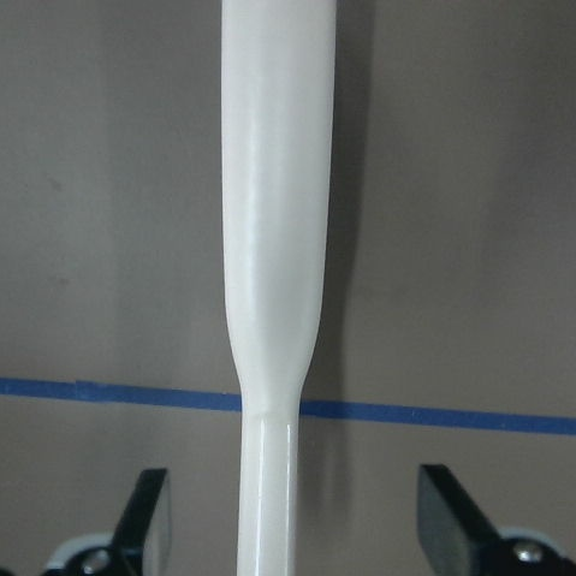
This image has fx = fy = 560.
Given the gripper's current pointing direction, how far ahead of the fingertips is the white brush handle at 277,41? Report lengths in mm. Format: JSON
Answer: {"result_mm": 33}
